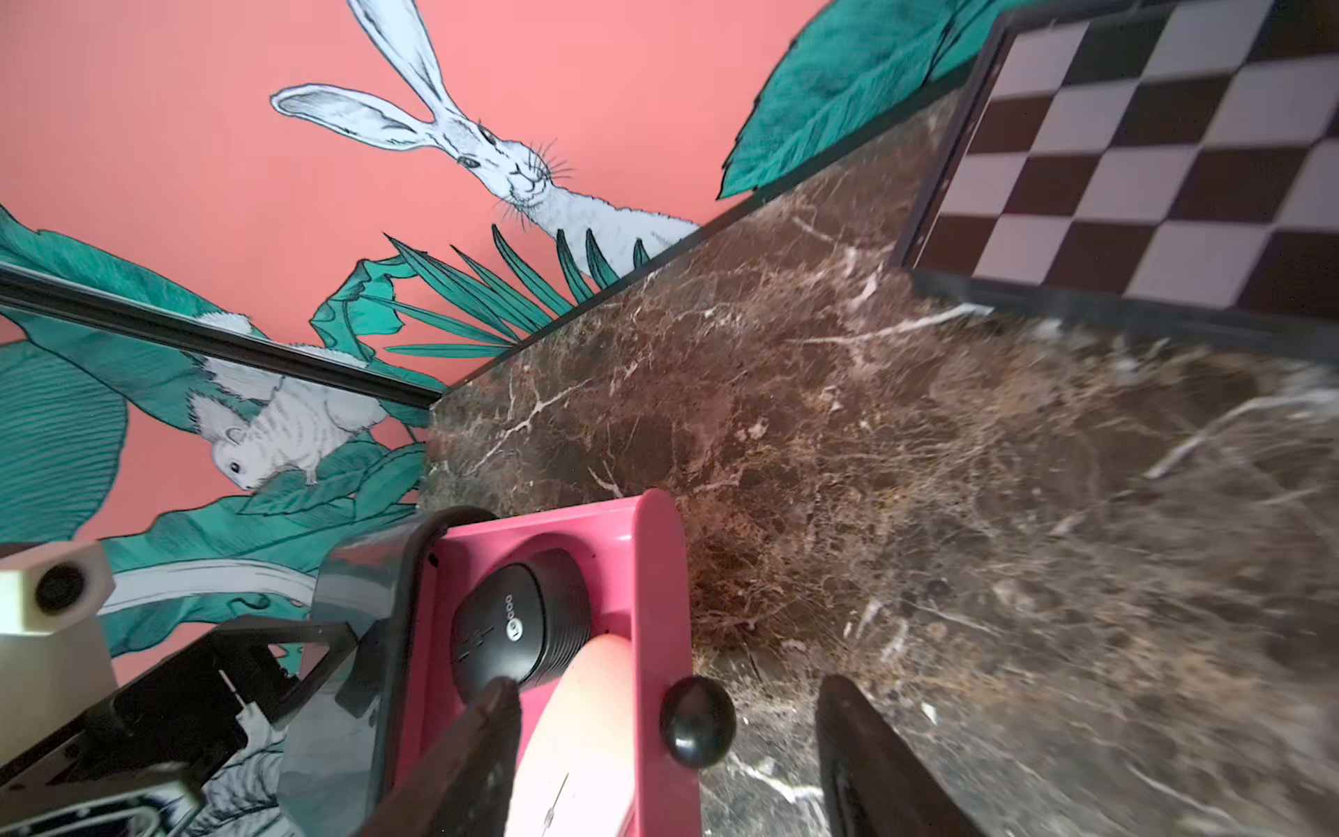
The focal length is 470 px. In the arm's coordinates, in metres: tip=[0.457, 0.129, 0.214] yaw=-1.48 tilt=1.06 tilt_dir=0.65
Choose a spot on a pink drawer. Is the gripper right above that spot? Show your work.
Pink drawer: at (652, 552)
Spot straight below the gripper: (945, 657)
Gap right in the image ≈ -0.074 m
Gap up in the image ≈ 0.040 m
Image right, in the arm's axes = (cos(yaw), sin(yaw)) = (cos(-1.48), sin(-1.48)) = (0.091, -0.996)
Image up, in the arm's axes = (-sin(yaw), cos(yaw)) = (0.996, 0.091)
Move = gap right × image right + gap up × image up = -0.074 × (0.091, -0.996) + 0.040 × (0.996, 0.091) = (0.033, 0.077) m
New position = tip + move = (0.457, 0.129) + (0.033, 0.077) = (0.490, 0.206) m
Length of the move = √(0.033² + 0.077²) = 0.084 m
Lined up (within 0.02 m)? 0.084 ≥ 0.02, so no
